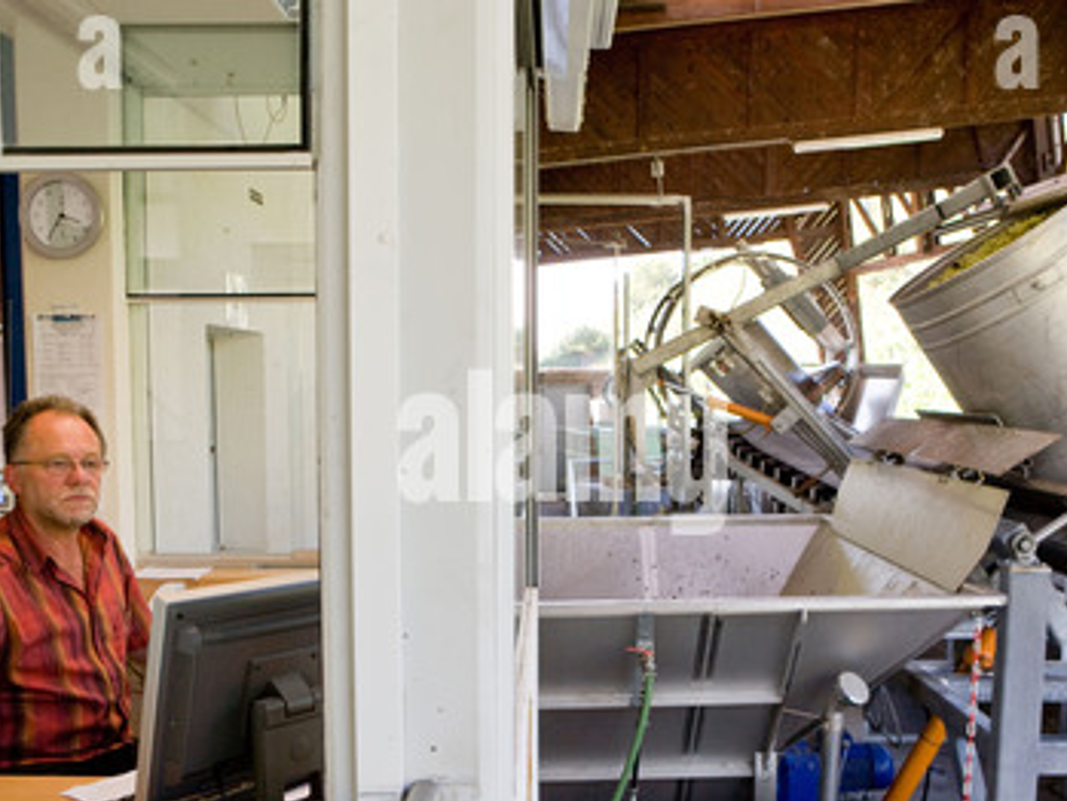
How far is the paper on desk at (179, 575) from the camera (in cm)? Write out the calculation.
Opposite edges: (136, 572), (212, 574)
Real size ≈ 31.9 cm
Size in the image = √((212 - 136)² + (574 - 572)²) = 76 px
Focal length ≈ 930 px
Distance from the camera = focal length × real size / size in the image = 930 × 31.9 / 76 = 390.4 cm
